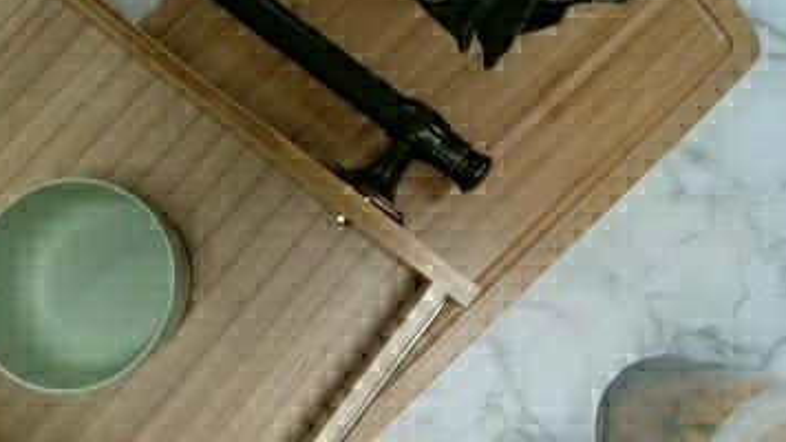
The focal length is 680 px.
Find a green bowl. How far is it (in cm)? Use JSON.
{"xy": [71, 281], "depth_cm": 41.0}
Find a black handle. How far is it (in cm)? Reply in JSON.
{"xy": [310, 45], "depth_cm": 37.3}
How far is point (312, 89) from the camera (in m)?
0.44
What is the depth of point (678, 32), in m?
0.44
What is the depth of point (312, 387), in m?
0.40
